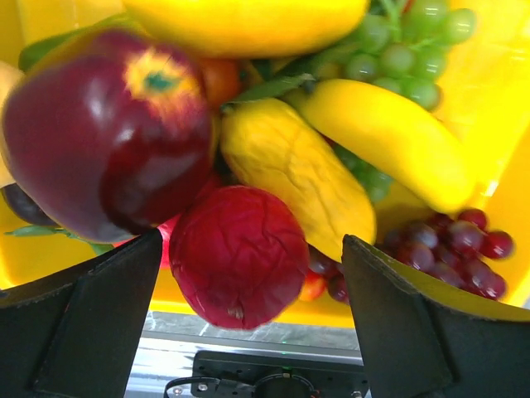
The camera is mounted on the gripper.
Which way, left or right in the image, would the bumpy yellow fruit at (285, 170) be shoved if the dark red apple were pushed straight into it?

Right.

Which way in the image should the banana be dragged so it ends up nearer the crinkled red fruit at (238, 257), right or left?

Left.

If the only one of the dark red apple and the banana left unmoved is the one nearest the lens, is the banana left unmoved?

No.

Using screen coordinates where y increases downward, is the dy needed to move a cursor from the crinkled red fruit at (238, 257) to the dark red apple positive or negative?

Negative.

Quick one: tapping the crinkled red fruit at (238, 257) to move it nearer the dark red apple. left or right side, as seen in the image?

Right.

If the photo is cropped starting at the upper edge, would the dark red apple be removed before the crinkled red fruit at (238, 257)?

Yes.

